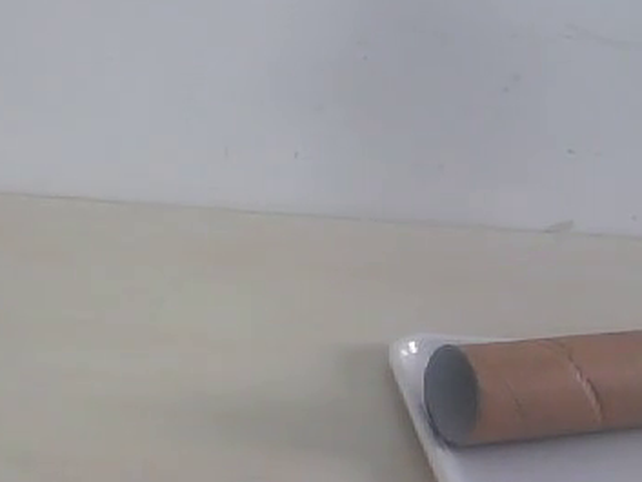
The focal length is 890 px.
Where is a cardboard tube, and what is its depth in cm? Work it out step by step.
Location: (531, 388)
Edges: (604, 335), (612, 429)
Span in the image = √((612 − 604)² + (429 − 335)²) = 94 px
True span ≈ 5.0 cm
Distance = focal length × true span ÷ span in the image = 890 × 5.0 ÷ 94 = 47.3 cm
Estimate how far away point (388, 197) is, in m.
0.696
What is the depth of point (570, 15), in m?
0.627
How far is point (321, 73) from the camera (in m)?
0.640
